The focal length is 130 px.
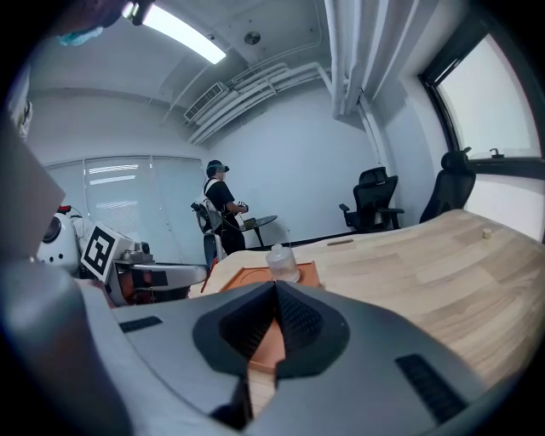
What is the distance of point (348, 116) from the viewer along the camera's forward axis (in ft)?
5.046

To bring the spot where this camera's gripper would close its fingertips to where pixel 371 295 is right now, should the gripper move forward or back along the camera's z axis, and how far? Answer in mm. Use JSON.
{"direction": "forward", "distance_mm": 123}

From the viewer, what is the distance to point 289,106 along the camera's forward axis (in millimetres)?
1811

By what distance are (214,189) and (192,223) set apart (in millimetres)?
1252

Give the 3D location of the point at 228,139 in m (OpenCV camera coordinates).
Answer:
(-0.947, -1.631, 2.348)

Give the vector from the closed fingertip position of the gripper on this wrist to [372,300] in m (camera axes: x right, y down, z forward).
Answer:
(0.226, 0.131, 0.109)

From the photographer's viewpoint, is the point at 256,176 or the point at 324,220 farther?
the point at 256,176

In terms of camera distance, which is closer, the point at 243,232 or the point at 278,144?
the point at 278,144

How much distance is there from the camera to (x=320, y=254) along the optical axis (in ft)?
1.654

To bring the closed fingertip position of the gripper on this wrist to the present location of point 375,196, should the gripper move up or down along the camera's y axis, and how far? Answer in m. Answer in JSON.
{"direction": "up", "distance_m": 0.272}

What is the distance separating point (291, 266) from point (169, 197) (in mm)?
2347

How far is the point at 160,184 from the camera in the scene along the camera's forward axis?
1.655 metres

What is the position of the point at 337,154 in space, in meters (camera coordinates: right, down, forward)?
(0.980, -0.979, 1.759)

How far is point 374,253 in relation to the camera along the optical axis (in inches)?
14.62

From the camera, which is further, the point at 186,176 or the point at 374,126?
the point at 186,176

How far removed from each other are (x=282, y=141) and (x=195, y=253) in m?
2.446

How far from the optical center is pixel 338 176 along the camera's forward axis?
6.003ft

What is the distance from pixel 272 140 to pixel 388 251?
230.5cm

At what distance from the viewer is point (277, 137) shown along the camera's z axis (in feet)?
6.643

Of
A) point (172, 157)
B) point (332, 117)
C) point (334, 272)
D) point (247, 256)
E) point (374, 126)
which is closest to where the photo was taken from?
point (334, 272)

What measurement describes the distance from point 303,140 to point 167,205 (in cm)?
245.4

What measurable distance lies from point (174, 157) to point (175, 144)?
0.301 meters

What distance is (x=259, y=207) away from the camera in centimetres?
244.1

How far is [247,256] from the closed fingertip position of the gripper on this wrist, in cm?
68.0

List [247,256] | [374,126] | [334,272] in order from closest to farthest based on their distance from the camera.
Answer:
1. [334,272]
2. [247,256]
3. [374,126]

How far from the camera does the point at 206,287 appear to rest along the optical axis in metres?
0.491

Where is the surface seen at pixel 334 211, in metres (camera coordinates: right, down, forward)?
(0.975, -0.100, 1.981)
